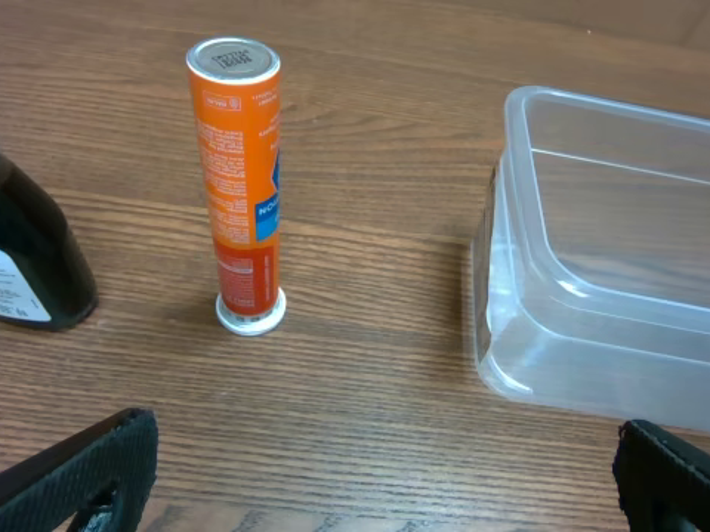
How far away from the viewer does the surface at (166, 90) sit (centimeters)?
36.1 cm
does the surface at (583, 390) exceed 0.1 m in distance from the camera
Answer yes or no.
Yes
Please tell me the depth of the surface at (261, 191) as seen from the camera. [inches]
6.9 in
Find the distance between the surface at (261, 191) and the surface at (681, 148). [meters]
0.220 m
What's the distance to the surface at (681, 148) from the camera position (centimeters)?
24.2 cm
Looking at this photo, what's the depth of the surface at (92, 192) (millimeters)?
289 mm
